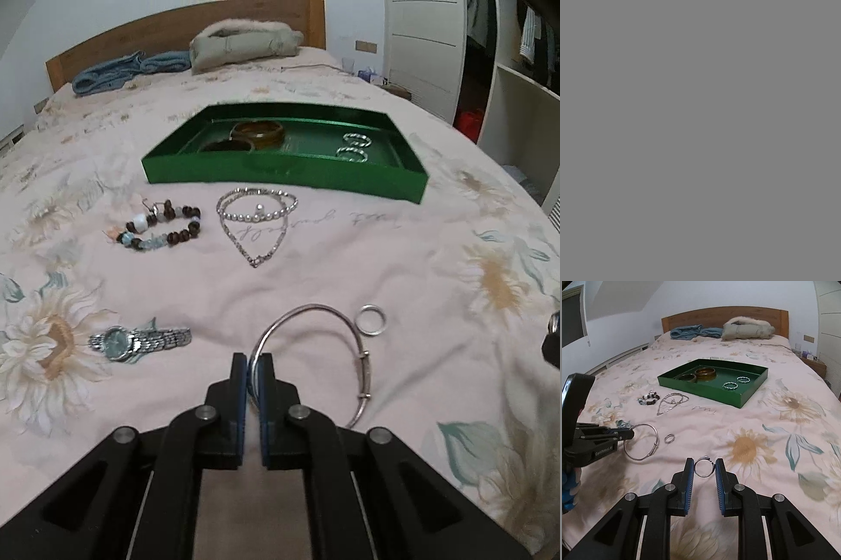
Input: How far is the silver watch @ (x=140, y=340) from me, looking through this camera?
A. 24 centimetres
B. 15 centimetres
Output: B.
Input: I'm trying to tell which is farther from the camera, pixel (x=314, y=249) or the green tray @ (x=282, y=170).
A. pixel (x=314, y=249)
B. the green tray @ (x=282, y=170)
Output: B.
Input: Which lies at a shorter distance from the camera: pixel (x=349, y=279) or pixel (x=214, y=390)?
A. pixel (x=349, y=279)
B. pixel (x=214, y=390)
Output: B.
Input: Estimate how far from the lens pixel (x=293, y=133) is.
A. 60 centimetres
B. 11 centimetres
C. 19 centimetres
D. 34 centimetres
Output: D.
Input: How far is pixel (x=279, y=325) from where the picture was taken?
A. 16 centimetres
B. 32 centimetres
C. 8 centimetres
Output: A.
